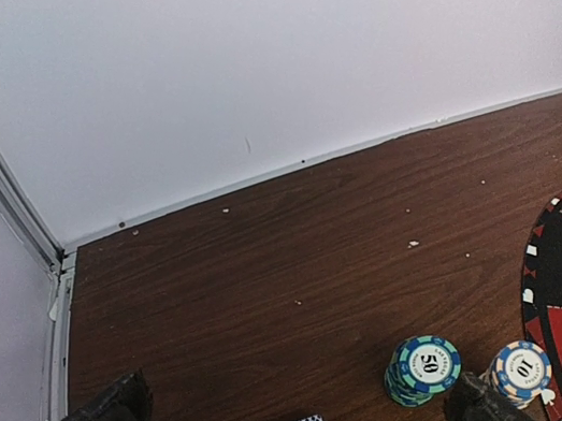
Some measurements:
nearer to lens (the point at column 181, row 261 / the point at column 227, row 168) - The point at column 181, row 261
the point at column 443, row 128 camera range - 489 mm
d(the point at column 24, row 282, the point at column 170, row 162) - 243 mm
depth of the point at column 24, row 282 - 365 mm
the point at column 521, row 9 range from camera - 438 mm
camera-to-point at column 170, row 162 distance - 438 mm
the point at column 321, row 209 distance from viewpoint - 396 mm
